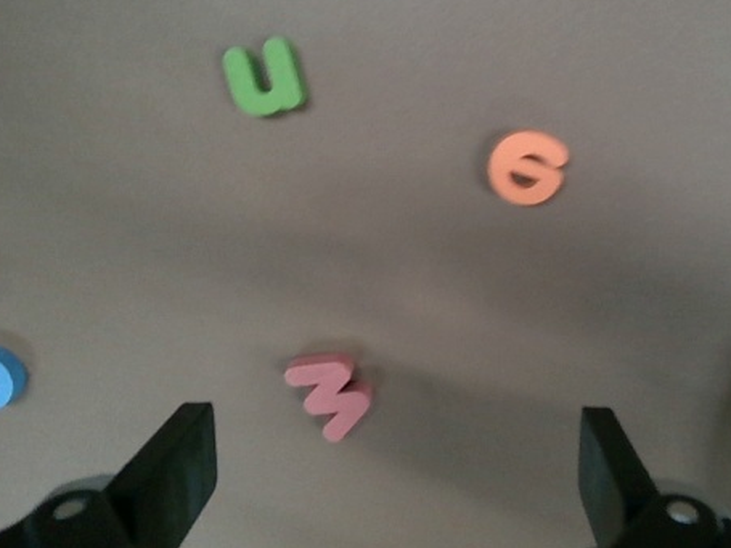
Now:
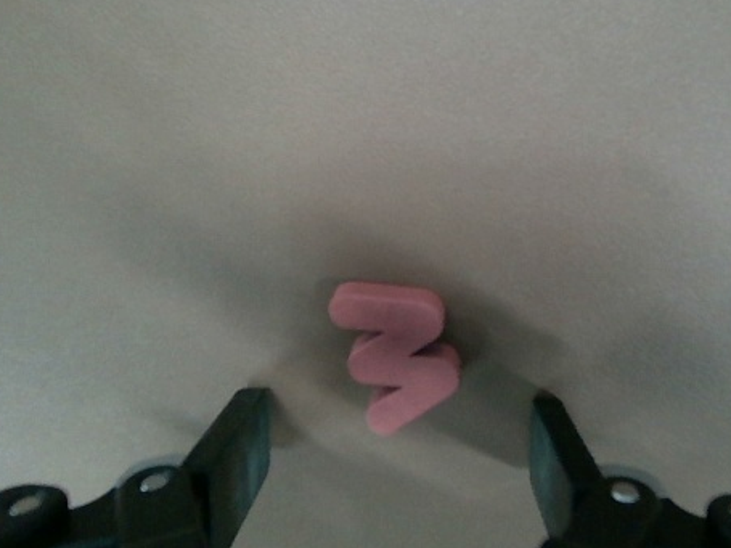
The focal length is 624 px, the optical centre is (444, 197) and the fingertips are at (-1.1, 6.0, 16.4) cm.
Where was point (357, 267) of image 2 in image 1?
[294, 349]
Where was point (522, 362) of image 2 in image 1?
[409, 383]
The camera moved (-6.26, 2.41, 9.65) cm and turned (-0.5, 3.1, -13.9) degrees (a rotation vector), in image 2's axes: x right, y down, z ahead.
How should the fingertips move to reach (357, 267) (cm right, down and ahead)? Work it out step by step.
In image 1: (294, 349)
Lens distortion: small
Without the rotation = (294, 349) rotated by (0.5, -3.1, 13.9) degrees = (226, 301)
Parallax in x = 226 − 357 = -131 px
Pixels from centre = 226 − 444 = -218 px
Depth = (focal length × move right − pixels from centre × move ahead) ÷ parallax = (624 × (-6.26) − (-218) × 9.65) ÷ (-131) = (-3906.24 − (-2103.7)) ÷ (-131) = -1802.54 ÷ (-131) = 13.8 cm
Right of the camera = (x − centre x) × depth ÷ focal length = (357 − 444) × 13.8 ÷ 624 = -1.9 cm
Down from the camera = (y − centre y) × depth ÷ focal length = (267 − 197) × 13.8 ÷ 624 = 1.5 cm
From the fingertips = (right, down, depth) − fingertips = (-1.9, 1.5, 13.8) − (-1.1, 6.0, 16.4) = (-0.8, -4.5, -2.6) cm
Between the fingers? no
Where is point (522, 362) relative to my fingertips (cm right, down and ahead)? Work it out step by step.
In image 1: (409, 383)
Lens distortion: small
Without the rotation = (409, 383) rotated by (0.5, -3.1, 13.9) degrees = (332, 360)
Parallax in x = 332 − 522 = -190 px
Pixels from centre = 332 − 444 = -112 px
Depth = (focal length × move right − pixels from centre × move ahead) ÷ parallax = (624 × (-6.26) − (-112) × 9.65) ÷ (-190) = (-3906.24 − (-1080.8)) ÷ (-190) = -2825.44 ÷ (-190) = 14.9 cm
Right of the camera = (x − centre x) × depth ÷ focal length = (522 − 444) × 14.9 ÷ 624 = 1.9 cm
Down from the camera = (y − centre y) × depth ÷ focal length = (362 − 197) × 14.9 ÷ 624 = 3.9 cm
From the fingertips = (right, down, depth) − fingertips = (1.9, 3.9, 14.9) − (-1.1, 6.0, 16.4) = (3.0, -2.1, -1.5) cm
Between the fingers? no
